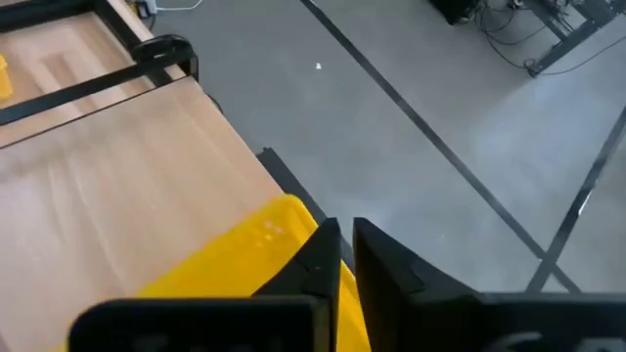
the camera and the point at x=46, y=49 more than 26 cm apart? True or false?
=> true
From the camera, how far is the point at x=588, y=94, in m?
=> It's about 2.395 m away.
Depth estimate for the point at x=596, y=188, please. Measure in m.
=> Roughly 1.975 m from the viewpoint.
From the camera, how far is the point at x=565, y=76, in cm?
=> That's 240.0 cm.
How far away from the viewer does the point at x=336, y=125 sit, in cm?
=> Depth: 153.8 cm.
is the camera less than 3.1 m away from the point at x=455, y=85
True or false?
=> true
